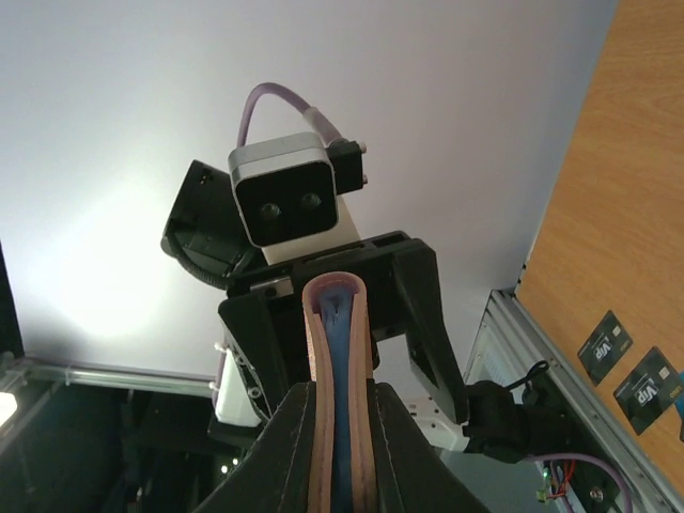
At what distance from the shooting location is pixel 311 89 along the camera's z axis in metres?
0.66

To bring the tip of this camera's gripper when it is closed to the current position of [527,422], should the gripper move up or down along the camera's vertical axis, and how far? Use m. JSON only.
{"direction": "down", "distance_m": 0.179}

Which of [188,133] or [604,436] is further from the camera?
[188,133]

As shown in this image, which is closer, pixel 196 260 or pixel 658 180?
pixel 196 260

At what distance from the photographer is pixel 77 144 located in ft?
2.17

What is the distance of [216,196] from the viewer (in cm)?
26.1

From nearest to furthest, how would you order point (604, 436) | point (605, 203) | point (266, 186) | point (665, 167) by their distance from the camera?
point (266, 186) → point (665, 167) → point (604, 436) → point (605, 203)

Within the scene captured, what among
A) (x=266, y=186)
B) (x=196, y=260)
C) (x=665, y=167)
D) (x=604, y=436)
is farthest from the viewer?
(x=604, y=436)

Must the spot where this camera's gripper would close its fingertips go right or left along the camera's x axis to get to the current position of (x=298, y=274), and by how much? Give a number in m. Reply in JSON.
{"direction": "left", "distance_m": 0.020}

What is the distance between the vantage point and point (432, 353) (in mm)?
166

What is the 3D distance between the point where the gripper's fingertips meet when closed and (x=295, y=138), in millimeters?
122

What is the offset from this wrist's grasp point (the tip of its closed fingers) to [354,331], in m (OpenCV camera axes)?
(0.003, -0.016, 0.001)

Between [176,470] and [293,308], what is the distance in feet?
14.03

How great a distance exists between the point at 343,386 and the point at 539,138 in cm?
72.8

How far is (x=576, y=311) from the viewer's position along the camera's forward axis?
1.867 ft

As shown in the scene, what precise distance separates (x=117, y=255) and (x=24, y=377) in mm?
318

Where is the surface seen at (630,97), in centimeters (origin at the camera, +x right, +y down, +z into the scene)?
(36.2, -19.4, 51.7)

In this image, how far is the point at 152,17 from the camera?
0.60 metres

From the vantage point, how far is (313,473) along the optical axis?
6.5 centimetres

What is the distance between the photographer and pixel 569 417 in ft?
1.77

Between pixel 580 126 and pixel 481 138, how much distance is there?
5.75 inches

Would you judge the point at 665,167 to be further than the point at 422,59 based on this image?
No

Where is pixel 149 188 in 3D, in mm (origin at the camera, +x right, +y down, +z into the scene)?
(-317, -108, 698)

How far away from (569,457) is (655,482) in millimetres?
98

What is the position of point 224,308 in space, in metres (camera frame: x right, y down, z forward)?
(-0.051, 0.025, 0.189)

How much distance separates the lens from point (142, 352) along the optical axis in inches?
32.66
